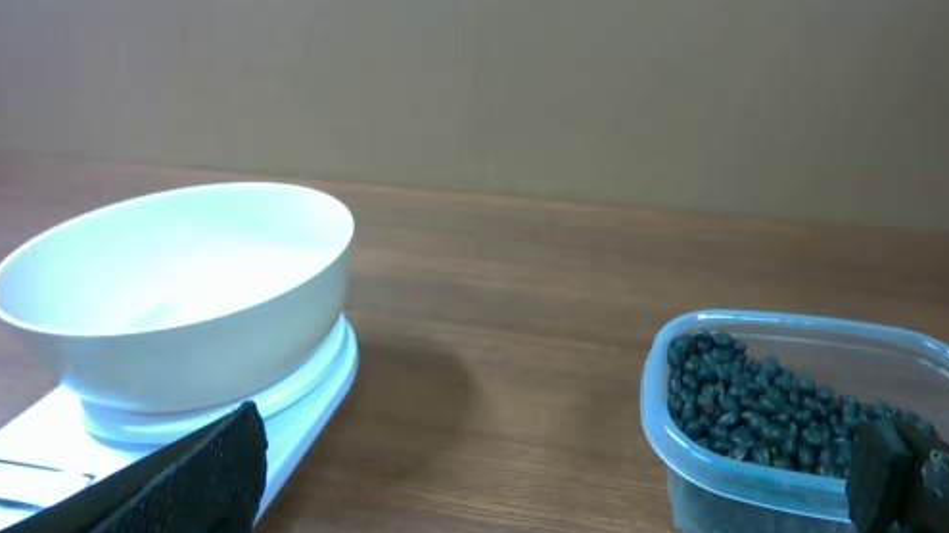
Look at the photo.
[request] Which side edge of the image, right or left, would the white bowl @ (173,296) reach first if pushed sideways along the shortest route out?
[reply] Left
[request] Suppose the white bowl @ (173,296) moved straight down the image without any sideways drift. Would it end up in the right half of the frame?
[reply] No
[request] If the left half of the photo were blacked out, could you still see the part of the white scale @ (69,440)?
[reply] No
